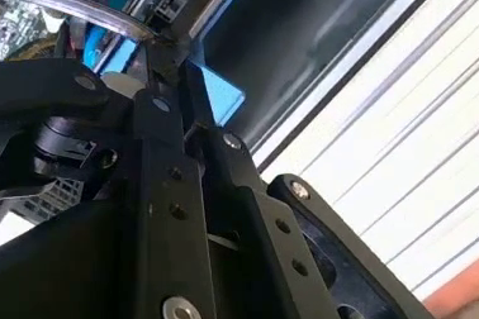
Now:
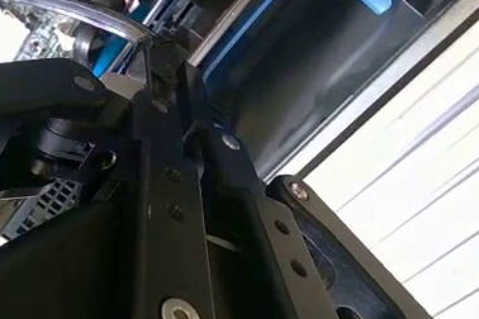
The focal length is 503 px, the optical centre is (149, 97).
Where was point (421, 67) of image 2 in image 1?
[414, 7]
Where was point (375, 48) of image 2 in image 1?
[361, 0]
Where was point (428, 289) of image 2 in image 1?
[382, 237]
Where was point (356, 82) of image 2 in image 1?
[348, 31]
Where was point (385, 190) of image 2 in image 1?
[342, 149]
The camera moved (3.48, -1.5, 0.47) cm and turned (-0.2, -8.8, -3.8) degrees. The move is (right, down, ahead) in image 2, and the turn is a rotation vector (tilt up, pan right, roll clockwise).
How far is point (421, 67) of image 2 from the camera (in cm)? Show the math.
Match in image 1: (414, 7)
Lens distortion: small
With the camera's turn undone = (414, 7) rotated by (0.2, 8.8, 3.8) degrees = (529, 18)
Disparity in x = 529 - 421 = 108 px
Pixels from centre = 529 - 149 = 380 px
Depth = (focal length * move right - pixels from centre * move ahead) / disparity = (503 * 3.48 - 380 * 0.47) / 108 = (1750.44 - 178.6) / 108 = 1571.84 / 108 = 14.6 cm
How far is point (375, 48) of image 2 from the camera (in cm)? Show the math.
Match in image 1: (361, 0)
Lens distortion: small
With the camera's turn undone = (361, 0) rotated by (0.2, 8.8, 3.8) degrees = (466, 8)
Disparity in x = 466 - 375 = 91 px
Pixels from centre = 466 - 149 = 317 px
Depth = (focal length * move right - pixels from centre * move ahead) / disparity = (503 * 3.48 - 317 * 0.47) / 91 = (1750.44 - 148.99) / 91 = 1601.45 / 91 = 17.6 cm
